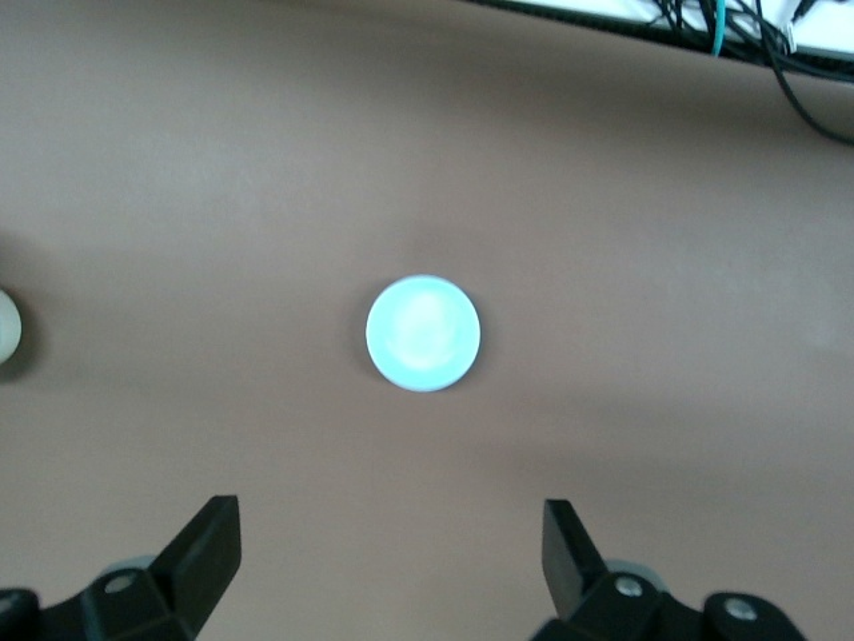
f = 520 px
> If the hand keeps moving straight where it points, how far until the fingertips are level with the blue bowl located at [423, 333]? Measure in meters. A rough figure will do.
0.43
